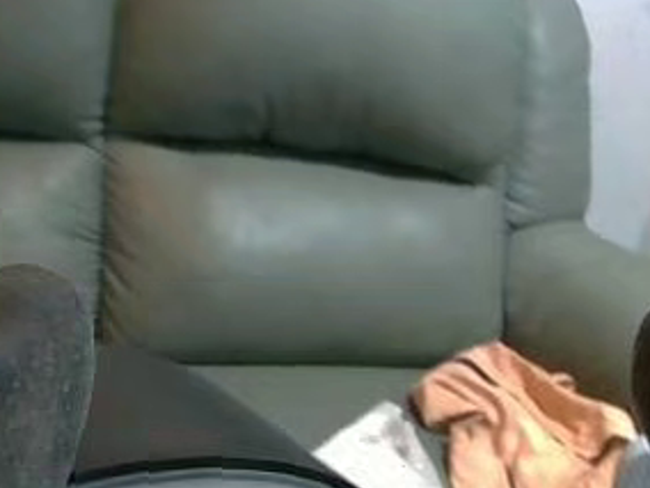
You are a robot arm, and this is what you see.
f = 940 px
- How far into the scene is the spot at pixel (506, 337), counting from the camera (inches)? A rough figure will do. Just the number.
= 47
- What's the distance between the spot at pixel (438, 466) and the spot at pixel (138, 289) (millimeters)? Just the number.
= 365
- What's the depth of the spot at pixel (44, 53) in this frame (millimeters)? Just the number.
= 960
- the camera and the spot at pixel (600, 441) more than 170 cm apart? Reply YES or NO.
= NO
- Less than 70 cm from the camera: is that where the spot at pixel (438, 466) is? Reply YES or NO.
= NO
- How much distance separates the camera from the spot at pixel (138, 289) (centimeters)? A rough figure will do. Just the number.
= 100
